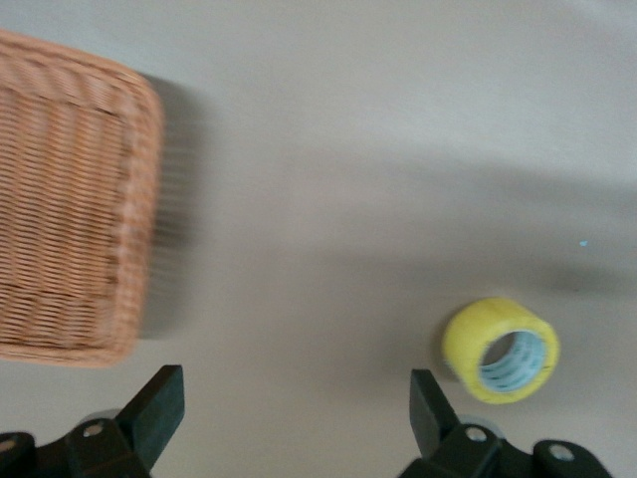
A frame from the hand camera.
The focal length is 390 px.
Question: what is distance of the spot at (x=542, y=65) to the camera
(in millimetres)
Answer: 372 mm

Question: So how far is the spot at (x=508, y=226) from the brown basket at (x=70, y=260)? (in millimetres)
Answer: 440 mm

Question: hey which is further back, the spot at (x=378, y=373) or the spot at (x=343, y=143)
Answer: the spot at (x=378, y=373)

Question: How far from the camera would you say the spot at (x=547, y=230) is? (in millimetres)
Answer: 427 mm

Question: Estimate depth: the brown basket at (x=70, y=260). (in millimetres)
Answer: 350 mm

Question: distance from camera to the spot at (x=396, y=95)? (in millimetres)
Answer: 360 mm

